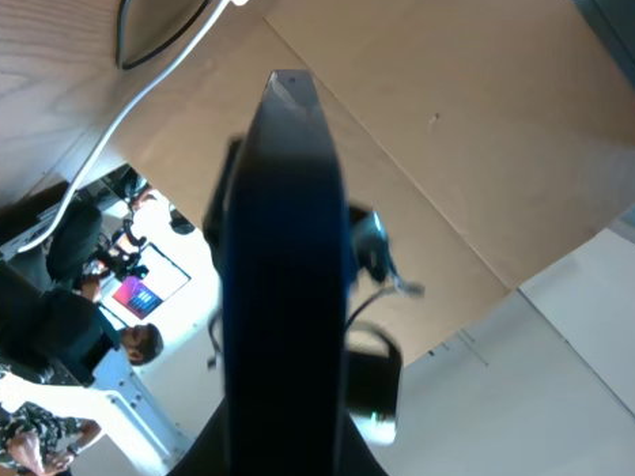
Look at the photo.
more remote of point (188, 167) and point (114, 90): point (188, 167)
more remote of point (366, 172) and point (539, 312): point (539, 312)
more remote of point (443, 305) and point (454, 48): point (443, 305)
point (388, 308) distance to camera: 106.1 centimeters
